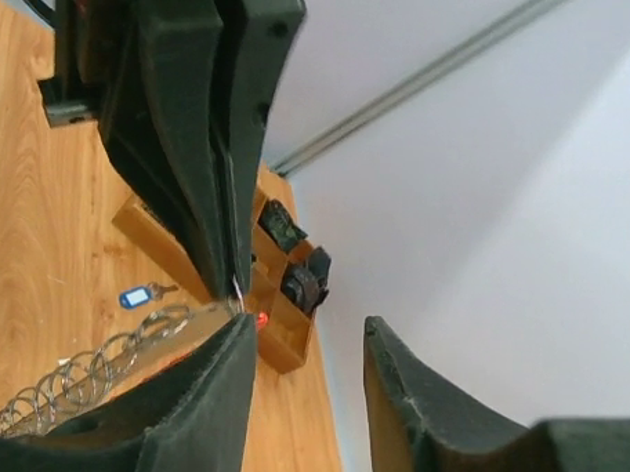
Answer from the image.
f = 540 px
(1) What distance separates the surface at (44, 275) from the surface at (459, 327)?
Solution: About 58.3 cm.
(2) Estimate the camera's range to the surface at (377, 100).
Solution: About 107.1 cm.
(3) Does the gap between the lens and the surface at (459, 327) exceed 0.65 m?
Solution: Yes.
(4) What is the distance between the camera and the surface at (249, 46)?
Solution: About 16.3 cm.
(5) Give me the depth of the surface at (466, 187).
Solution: About 91.2 cm.
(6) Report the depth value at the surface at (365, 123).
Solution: About 109.7 cm.
